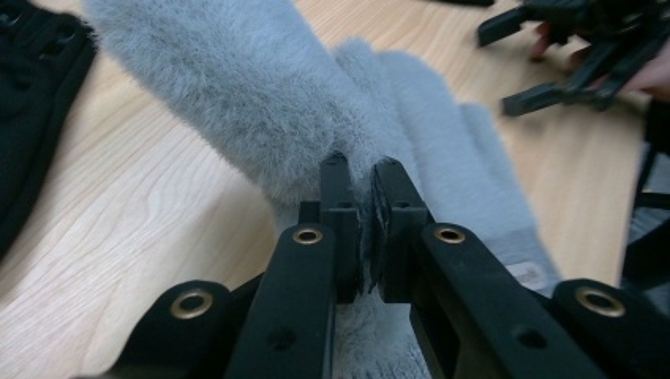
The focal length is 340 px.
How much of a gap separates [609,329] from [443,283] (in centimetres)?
2.5

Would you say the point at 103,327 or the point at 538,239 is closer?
the point at 103,327

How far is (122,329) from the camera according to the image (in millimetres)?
163

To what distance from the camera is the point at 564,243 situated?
0.250m

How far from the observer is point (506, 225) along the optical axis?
0.689 ft

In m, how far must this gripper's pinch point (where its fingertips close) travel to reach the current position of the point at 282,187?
0.030

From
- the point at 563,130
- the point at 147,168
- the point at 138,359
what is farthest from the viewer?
the point at 563,130

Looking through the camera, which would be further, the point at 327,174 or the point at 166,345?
the point at 327,174

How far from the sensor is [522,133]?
29.7 cm

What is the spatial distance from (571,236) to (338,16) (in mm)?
267

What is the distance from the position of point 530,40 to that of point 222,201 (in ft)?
1.221

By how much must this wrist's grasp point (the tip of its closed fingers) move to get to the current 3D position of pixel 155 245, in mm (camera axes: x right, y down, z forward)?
(-107, 24, 71)

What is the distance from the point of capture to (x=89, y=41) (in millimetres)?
224

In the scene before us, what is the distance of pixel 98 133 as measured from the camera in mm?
204

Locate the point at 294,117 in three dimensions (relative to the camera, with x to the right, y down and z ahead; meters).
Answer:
(-0.012, -0.023, 0.110)

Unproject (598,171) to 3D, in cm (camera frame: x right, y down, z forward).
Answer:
(23.2, -1.5, 29.7)

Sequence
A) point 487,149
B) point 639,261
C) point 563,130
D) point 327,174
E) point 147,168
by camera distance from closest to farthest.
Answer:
1. point 327,174
2. point 147,168
3. point 487,149
4. point 563,130
5. point 639,261

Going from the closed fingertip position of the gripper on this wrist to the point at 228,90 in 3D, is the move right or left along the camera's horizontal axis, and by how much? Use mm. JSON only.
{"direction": "left", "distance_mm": 42}

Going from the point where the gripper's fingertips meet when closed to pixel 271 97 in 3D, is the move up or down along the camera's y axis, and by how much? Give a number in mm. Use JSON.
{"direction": "up", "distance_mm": 36}

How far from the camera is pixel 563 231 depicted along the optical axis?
256 millimetres

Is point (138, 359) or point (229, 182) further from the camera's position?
point (229, 182)

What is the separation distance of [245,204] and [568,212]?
0.244 m

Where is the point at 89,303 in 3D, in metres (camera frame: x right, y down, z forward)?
(-0.118, 0.056, 0.164)

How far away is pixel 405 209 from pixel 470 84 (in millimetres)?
272

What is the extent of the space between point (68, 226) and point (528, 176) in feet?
1.026

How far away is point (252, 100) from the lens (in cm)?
10.6

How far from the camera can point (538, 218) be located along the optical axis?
0.837 ft
